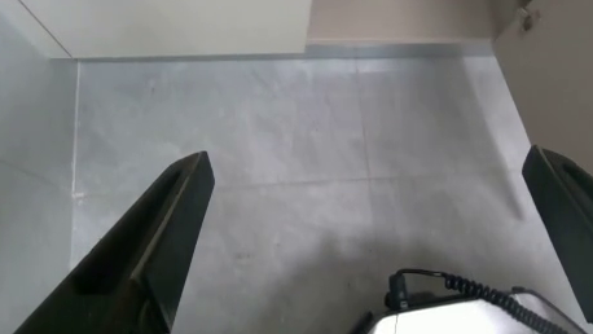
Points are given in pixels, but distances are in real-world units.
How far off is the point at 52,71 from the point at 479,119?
0.773 meters

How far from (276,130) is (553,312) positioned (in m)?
0.546

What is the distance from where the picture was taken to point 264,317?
726mm

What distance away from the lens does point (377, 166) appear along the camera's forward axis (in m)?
0.804

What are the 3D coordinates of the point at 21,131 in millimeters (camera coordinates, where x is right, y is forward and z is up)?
(-381, 627, 49)

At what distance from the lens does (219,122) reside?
0.812 m

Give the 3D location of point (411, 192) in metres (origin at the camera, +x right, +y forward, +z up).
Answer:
(0.222, 0.795, -0.048)

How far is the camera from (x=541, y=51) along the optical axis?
0.646 m

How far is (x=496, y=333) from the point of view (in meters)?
0.509

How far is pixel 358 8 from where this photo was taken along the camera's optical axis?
0.750 meters

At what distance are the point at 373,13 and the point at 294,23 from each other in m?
0.172

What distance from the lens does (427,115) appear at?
0.834m

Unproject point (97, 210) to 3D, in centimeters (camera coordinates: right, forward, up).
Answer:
(-33.9, 75.8, -7.5)

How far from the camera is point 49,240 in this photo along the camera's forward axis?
683mm

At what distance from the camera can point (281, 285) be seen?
2.430 ft

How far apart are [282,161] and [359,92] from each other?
8.15 inches

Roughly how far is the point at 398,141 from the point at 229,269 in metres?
0.397

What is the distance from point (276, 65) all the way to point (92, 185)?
0.399 m
